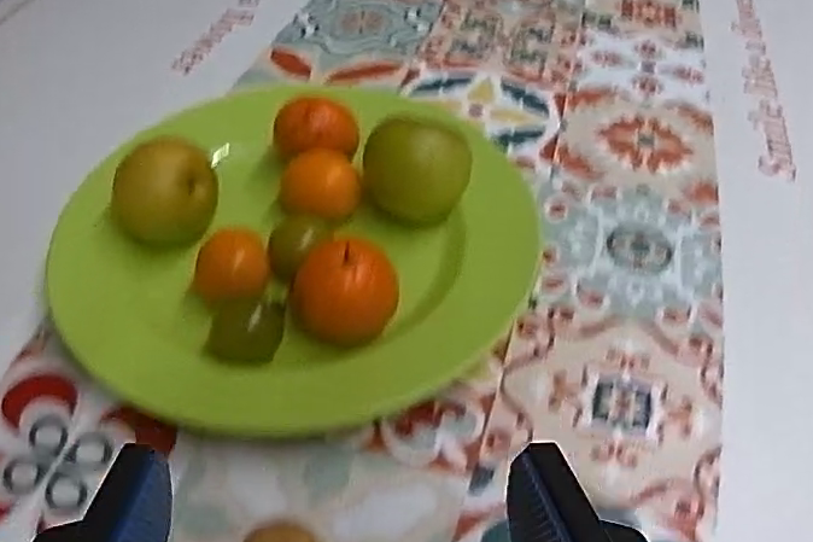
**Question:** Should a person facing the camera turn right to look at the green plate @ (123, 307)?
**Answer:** yes

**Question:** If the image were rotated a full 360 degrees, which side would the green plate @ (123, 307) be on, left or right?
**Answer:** left

